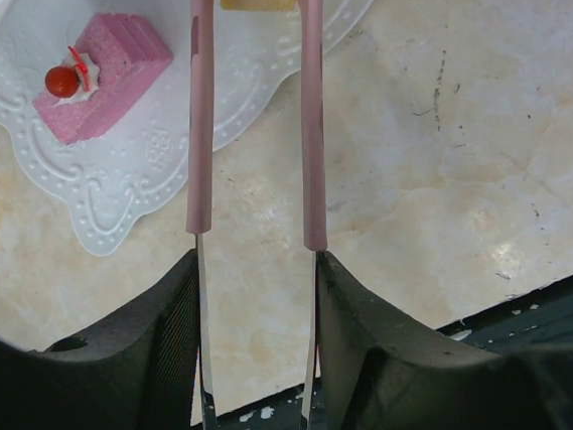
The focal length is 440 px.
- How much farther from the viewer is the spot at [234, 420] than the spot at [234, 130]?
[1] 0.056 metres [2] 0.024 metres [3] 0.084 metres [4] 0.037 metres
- [3]
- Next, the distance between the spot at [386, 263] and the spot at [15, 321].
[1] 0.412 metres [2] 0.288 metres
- [2]
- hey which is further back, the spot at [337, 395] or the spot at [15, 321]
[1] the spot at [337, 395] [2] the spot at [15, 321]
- [2]
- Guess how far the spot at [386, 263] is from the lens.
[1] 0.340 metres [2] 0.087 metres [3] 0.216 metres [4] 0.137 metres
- [3]
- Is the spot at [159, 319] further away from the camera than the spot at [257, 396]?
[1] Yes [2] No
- [2]
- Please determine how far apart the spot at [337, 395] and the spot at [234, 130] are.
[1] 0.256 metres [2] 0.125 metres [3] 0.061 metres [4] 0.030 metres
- [2]
